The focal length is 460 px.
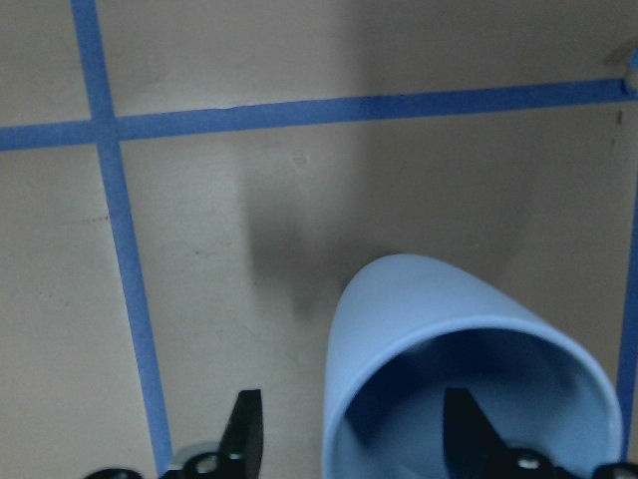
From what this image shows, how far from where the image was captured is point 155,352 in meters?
0.23

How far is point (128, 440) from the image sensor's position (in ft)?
0.78

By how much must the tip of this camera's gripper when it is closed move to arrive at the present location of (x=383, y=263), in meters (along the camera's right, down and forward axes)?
(0.014, -0.048, 0.039)

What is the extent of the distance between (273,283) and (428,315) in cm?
11.1

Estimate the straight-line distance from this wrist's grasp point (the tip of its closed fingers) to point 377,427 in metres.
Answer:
0.02

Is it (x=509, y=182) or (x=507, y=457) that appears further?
(x=509, y=182)

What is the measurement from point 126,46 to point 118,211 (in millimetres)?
70

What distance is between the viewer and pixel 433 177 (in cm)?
20.7

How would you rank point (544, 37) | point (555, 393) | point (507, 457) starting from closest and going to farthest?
point (507, 457), point (555, 393), point (544, 37)

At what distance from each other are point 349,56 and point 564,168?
0.11 m

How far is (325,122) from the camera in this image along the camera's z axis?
20.0 cm

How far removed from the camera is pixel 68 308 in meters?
0.22

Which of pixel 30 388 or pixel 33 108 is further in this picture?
pixel 30 388

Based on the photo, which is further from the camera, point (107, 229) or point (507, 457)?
point (107, 229)

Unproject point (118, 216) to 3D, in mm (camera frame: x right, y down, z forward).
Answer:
(-92, -10, 208)

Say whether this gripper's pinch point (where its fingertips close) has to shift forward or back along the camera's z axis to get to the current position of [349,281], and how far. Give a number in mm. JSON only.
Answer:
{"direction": "forward", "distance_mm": 58}

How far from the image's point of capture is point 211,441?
0.23 metres

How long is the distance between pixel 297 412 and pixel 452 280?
13.0 centimetres

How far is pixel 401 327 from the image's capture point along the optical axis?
0.12 metres

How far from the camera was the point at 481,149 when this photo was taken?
0.20m

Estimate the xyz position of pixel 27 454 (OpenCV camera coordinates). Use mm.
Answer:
(-153, 112, 237)

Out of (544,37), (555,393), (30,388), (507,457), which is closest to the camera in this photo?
(507,457)

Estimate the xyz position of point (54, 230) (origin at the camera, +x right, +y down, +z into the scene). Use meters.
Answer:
(-0.122, -0.004, 0.208)

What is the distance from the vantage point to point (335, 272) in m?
0.22

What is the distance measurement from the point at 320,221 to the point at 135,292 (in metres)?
0.09

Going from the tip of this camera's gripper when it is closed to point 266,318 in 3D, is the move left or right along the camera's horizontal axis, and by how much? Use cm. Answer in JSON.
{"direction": "left", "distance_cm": 3.9}

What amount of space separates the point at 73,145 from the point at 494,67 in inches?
7.25
